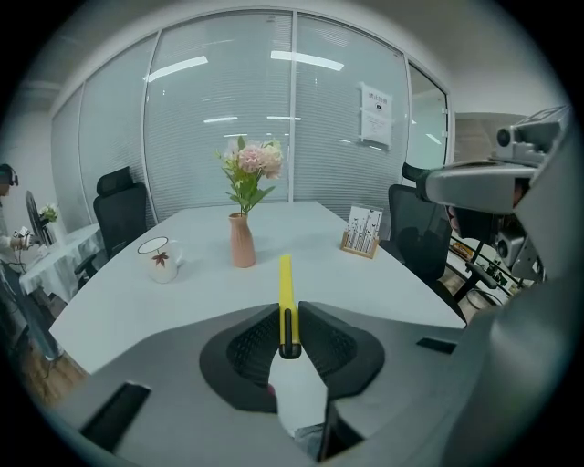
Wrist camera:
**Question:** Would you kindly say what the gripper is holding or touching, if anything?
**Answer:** The gripper is holding a thin yellow object with a black part, which looks like a utility knife.

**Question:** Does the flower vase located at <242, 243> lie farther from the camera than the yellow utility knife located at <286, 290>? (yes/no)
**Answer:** Yes

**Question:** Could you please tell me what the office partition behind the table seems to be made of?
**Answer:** It seems to be made of glass panels set in metal frames, with blinds visible.

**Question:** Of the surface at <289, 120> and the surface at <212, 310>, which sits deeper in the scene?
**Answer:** surface at <289, 120>

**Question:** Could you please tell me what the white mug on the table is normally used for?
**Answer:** It is normally used for drinking beverages such as coffee or tea.

